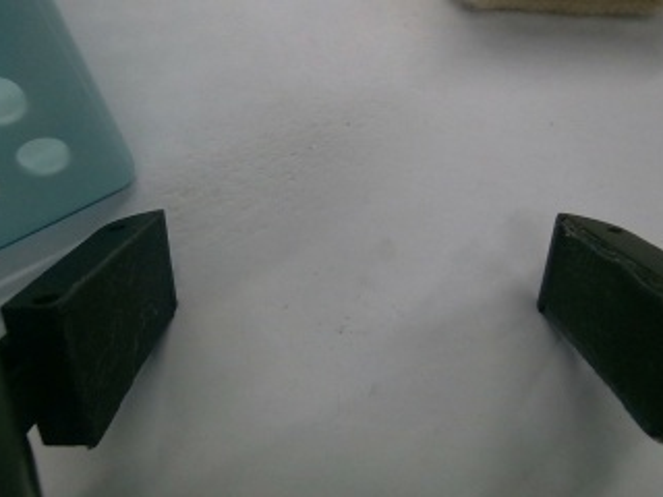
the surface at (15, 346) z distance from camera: 61 mm
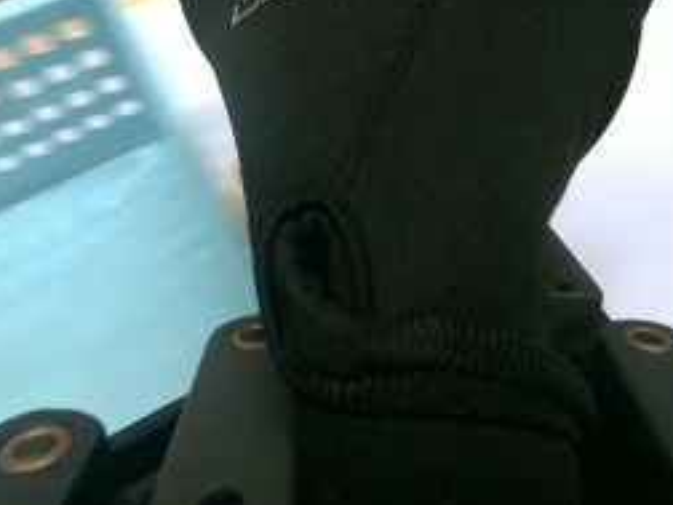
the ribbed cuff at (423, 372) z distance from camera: 61 mm
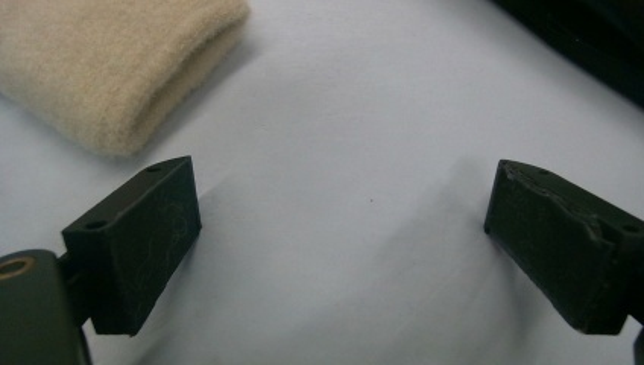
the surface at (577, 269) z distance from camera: 62 mm
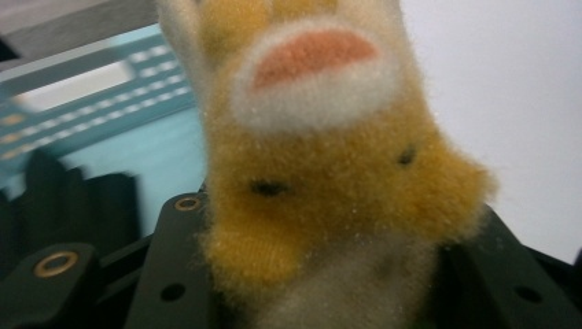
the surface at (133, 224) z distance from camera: 226 mm
